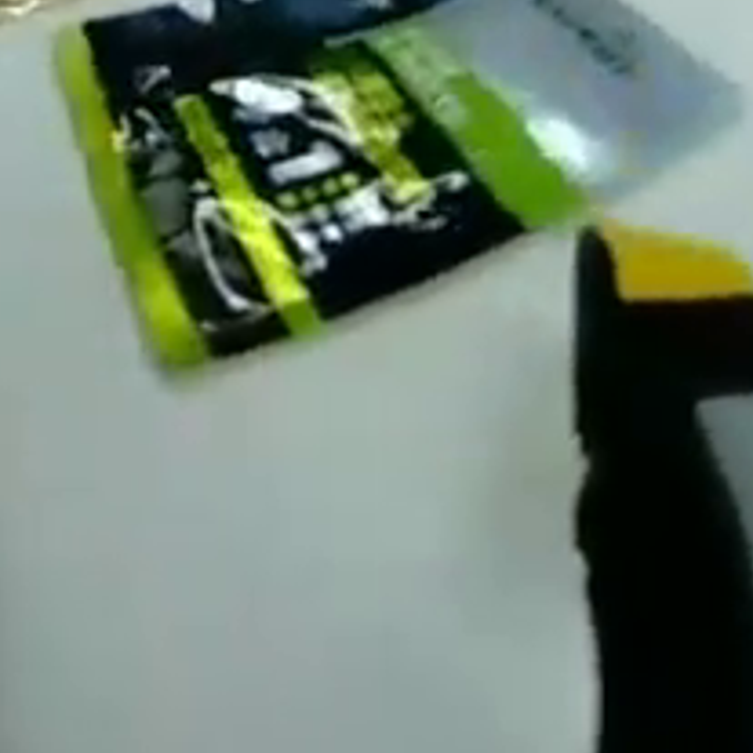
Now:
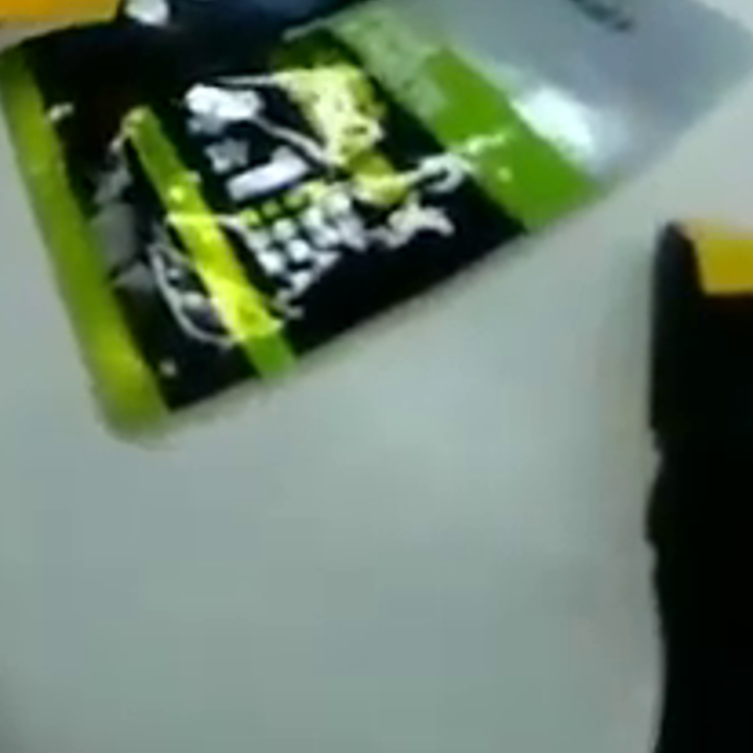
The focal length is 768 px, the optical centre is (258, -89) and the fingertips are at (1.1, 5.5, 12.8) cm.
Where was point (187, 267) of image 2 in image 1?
[229, 238]
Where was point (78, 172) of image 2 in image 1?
[130, 148]
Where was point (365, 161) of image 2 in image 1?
[393, 162]
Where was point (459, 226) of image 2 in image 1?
[468, 222]
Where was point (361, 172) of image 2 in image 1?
[390, 171]
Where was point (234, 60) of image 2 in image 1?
[276, 59]
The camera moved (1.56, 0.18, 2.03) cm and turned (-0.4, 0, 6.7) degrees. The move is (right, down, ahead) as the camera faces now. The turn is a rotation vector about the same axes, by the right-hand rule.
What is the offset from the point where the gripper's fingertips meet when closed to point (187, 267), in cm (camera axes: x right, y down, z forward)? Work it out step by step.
In image 1: (229, 238)
Lens distortion: too large to triangulate
Depth ≈ 13.3 cm
Right of the camera ≈ -1.3 cm
Down from the camera ≈ 6.7 cm
Offset = (right, down, depth) − fingertips = (-1.3, 6.7, 13.3) − (1.1, 5.5, 12.8) = (-2.4, 1.2, 0.5) cm
Would closing now pinch that exact spot? maybe
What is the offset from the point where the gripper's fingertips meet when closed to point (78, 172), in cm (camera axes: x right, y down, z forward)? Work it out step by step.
In image 1: (130, 148)
Lens distortion: too large to triangulate
Depth ≈ 15.9 cm
Right of the camera ≈ -4.0 cm
Down from the camera ≈ 5.8 cm
Offset = (right, down, depth) − fingertips = (-4.0, 5.8, 15.9) − (1.1, 5.5, 12.8) = (-5.1, 0.3, 3.1) cm
Would closing now pinch that exact spot? no
